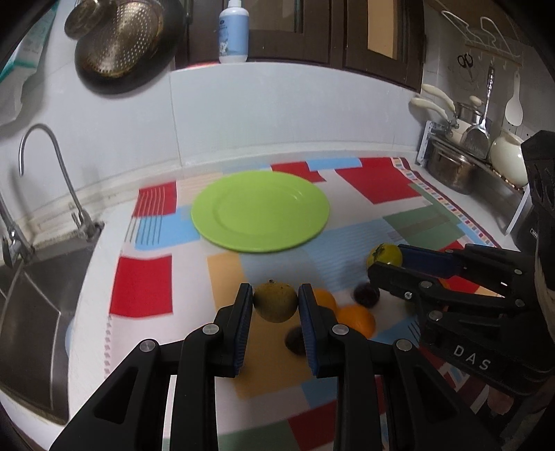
Operator: Is distance camera to the spot at column 434, row 180 smaller than 810 millimeters?
Robot: yes
Operator: The spot at column 444, row 301 and the spot at column 434, row 180: distance? Reply in plain English.
Robot: The real-world distance between the spot at column 444, row 301 and the spot at column 434, row 180 is approximately 612 millimeters.
Operator: Which one is less deep in the scene, the spot at column 162, row 93 or the spot at column 444, row 301? Reply in plain English.
Robot: Comparing how far the spot at column 162, row 93 and the spot at column 444, row 301 are from the camera, the nearer is the spot at column 444, row 301.
Operator: I want to know how far the spot at column 389, row 204 is from the spot at column 137, row 332. Reply in plain English.
Robot: The real-world distance between the spot at column 389, row 204 and the spot at column 137, row 332 is approximately 457 millimeters.
Operator: Camera-to-spot at column 320, row 263 range? Reply in plain English.
Robot: The distance between the lens and the spot at column 320, row 263 is 264 millimeters.
Operator: Estimate the extra distance from the camera to the spot at column 186, row 238 compared with the spot at column 137, row 332. Reply in plain English.
Robot: From the viewpoint, the spot at column 186, row 238 is farther than the spot at column 137, row 332 by approximately 118 millimeters.
